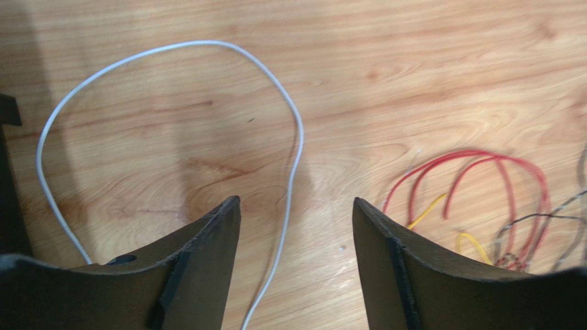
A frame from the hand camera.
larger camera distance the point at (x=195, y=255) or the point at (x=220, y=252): the point at (x=220, y=252)
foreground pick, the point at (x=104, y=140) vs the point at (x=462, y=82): the point at (x=104, y=140)
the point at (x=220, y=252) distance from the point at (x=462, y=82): 7.7 inches
